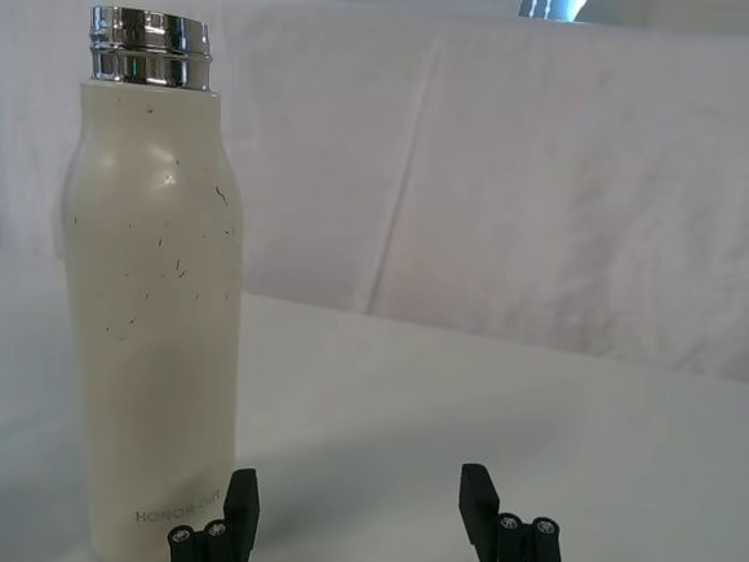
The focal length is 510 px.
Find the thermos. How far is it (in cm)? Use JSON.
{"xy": [156, 312], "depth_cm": 18.1}
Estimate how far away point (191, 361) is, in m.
0.193
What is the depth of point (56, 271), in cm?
57.1
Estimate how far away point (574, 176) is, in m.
0.513
